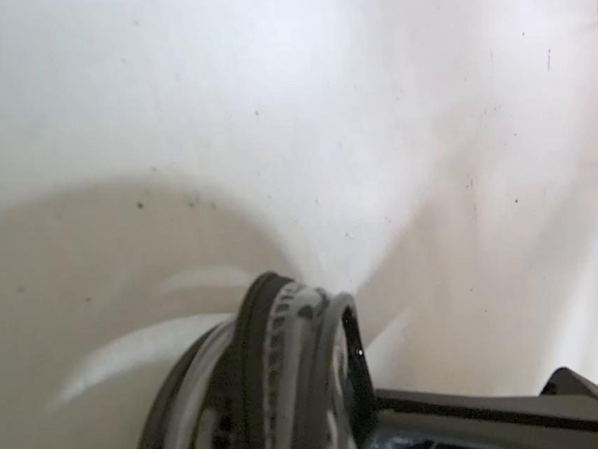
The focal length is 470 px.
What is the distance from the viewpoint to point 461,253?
187 millimetres

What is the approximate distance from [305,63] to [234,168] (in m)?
0.033

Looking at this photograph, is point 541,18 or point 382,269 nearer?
point 382,269

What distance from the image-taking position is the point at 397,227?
0.486 feet

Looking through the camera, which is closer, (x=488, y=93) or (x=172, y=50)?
(x=172, y=50)

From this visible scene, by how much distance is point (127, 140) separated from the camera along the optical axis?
0.279ft

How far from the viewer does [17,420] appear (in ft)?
0.246

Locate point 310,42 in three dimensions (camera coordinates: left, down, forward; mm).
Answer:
(-4, -42, 117)

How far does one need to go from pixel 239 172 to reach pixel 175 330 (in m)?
0.033

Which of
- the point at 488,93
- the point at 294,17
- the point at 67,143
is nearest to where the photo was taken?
the point at 67,143

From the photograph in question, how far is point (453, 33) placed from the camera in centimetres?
17.7

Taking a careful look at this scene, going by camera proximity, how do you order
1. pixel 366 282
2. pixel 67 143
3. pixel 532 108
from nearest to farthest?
pixel 67 143
pixel 366 282
pixel 532 108

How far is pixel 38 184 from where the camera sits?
7.6 centimetres

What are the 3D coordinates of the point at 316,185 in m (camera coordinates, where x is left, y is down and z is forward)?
(-0.005, -0.009, 0.120)

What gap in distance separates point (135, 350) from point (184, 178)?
1.21 inches

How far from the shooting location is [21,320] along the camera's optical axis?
2.95 inches

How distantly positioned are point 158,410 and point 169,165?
43 millimetres

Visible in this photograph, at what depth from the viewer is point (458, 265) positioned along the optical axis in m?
0.184

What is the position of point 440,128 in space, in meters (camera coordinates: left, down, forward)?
(-0.053, -0.033, 0.170)

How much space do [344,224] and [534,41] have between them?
0.666ft

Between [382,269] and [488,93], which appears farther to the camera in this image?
[488,93]

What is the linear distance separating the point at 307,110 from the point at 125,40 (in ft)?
0.147

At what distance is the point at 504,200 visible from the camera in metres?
0.223
